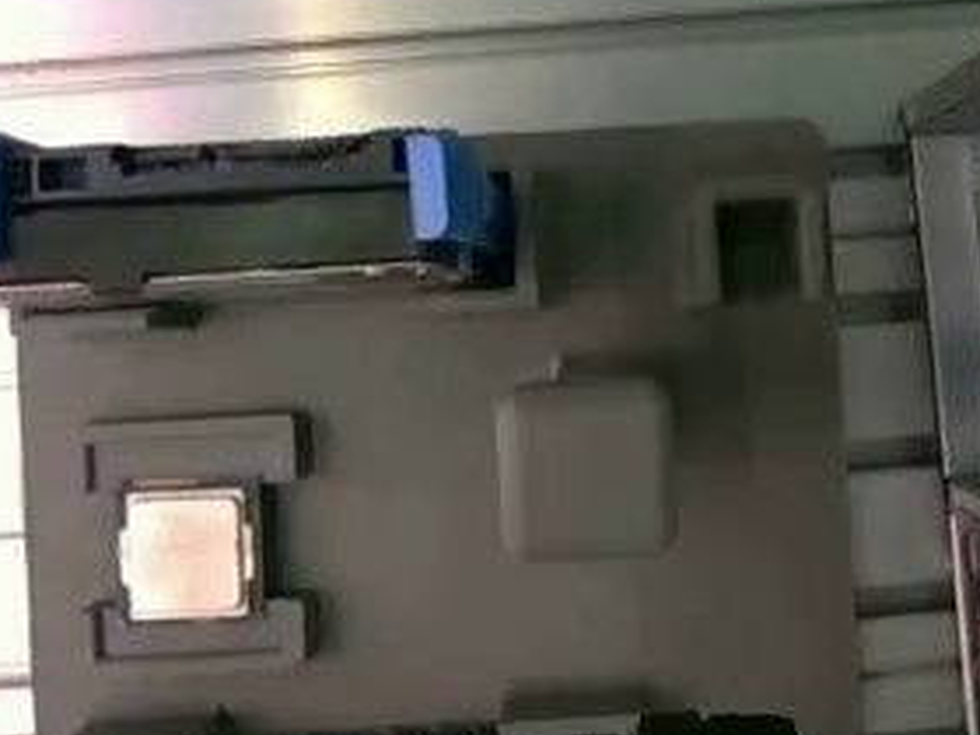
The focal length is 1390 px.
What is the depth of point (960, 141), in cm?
36.7
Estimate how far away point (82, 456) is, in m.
0.358
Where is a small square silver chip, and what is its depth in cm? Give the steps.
Location: (187, 533)
Edges: (120, 554), (253, 554)
Apparent size = 253 − 120 = 133 px
Real size ≈ 3.4 cm
Distance = focal length × real size / apparent size = 1390 × 3.4 / 133 = 35.5 cm
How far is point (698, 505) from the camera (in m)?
0.369
